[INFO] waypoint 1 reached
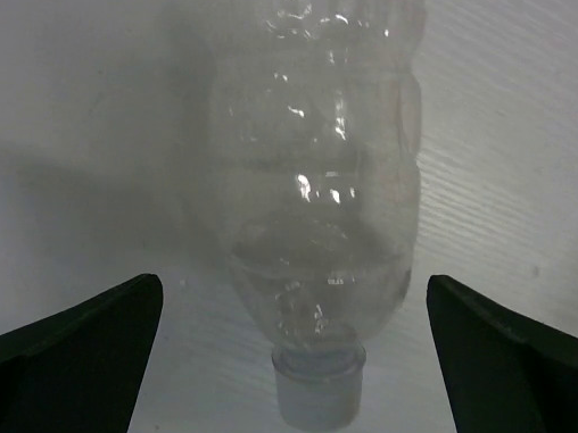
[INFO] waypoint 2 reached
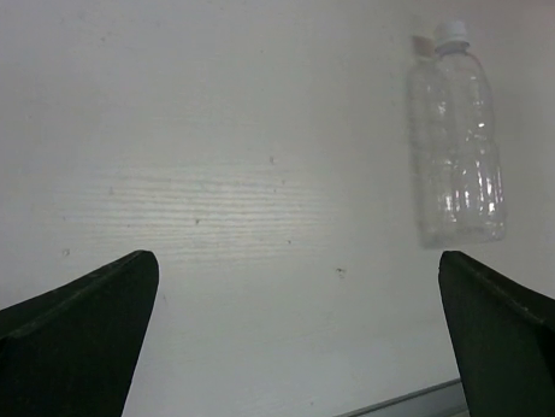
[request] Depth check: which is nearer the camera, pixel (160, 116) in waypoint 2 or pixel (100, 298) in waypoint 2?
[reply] I'd say pixel (100, 298) in waypoint 2.
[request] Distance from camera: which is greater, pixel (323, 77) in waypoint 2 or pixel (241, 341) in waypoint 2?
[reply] Pixel (323, 77) in waypoint 2 lies farther out.
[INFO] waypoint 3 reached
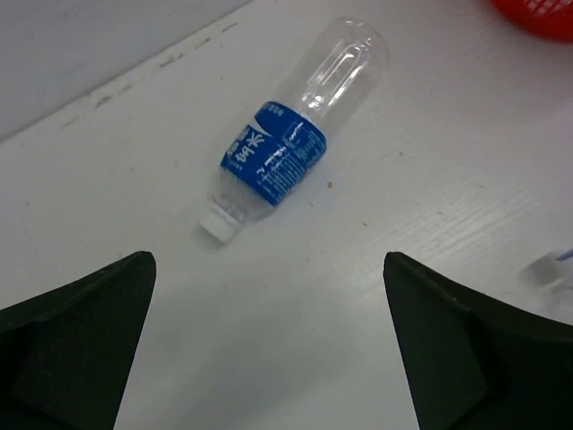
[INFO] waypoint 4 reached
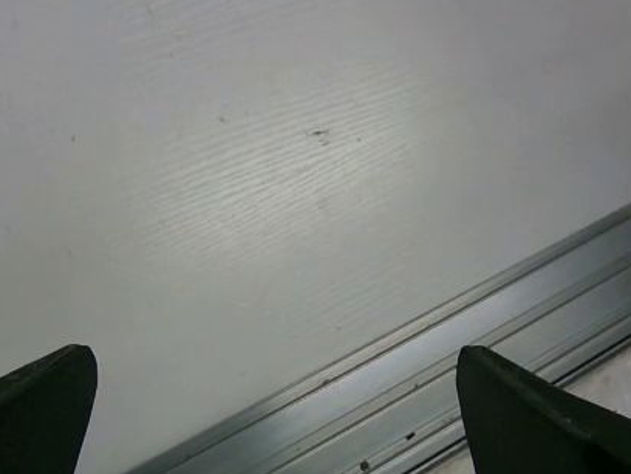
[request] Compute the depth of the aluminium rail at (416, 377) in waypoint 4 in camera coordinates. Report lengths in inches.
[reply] Around 13.4 inches.
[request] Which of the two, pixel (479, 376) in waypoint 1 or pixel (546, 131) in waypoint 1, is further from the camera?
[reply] I'd go with pixel (546, 131) in waypoint 1.
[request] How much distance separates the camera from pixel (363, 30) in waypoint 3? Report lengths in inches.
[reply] I'd say 14.5 inches.
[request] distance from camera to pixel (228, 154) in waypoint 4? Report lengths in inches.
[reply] Somewhere near 12.6 inches.
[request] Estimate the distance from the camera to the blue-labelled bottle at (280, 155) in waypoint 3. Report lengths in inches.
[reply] I'd estimate 11.6 inches.
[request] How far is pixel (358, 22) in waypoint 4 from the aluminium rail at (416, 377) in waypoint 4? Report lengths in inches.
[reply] I get 8.0 inches.
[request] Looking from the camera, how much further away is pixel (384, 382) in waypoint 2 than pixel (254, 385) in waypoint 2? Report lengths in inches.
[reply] by 2.2 inches
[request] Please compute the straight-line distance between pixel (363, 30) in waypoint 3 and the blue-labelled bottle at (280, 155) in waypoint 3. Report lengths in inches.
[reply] Just about 6.7 inches.
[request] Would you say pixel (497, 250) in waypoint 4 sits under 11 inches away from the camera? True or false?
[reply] false
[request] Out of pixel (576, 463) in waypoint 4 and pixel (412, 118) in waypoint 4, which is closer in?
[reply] Pixel (576, 463) in waypoint 4 is closest.
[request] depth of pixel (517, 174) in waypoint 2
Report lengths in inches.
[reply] It's roughly 20.2 inches from the lens.
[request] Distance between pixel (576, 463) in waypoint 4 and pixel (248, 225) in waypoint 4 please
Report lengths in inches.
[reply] I get 9.8 inches.
